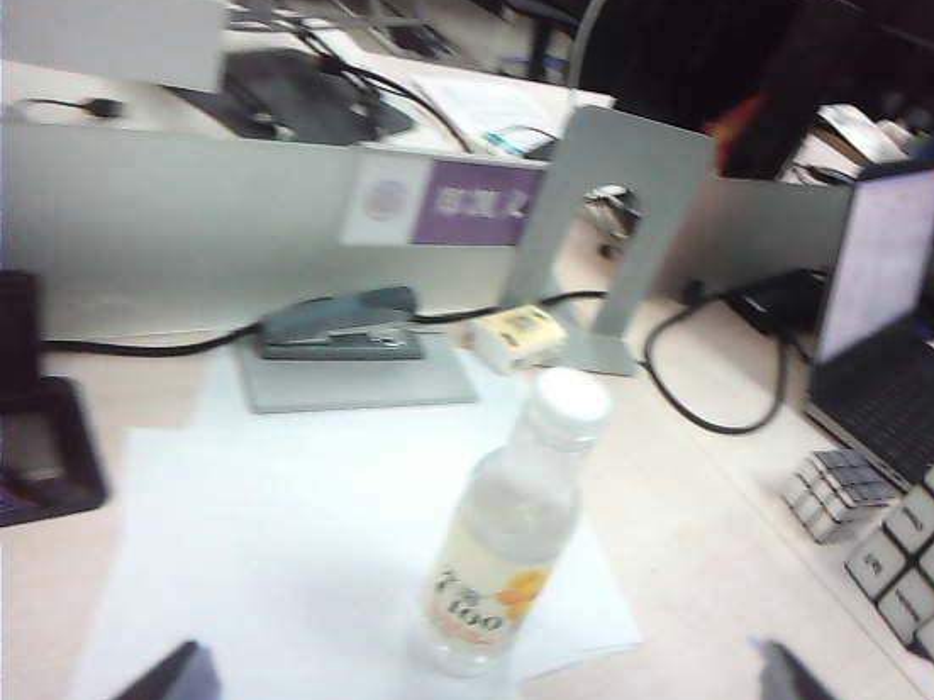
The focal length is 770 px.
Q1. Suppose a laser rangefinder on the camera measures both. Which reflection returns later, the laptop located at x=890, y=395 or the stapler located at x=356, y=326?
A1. the laptop

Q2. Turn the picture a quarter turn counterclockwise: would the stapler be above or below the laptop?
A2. below

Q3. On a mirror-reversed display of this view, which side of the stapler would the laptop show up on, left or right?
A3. left

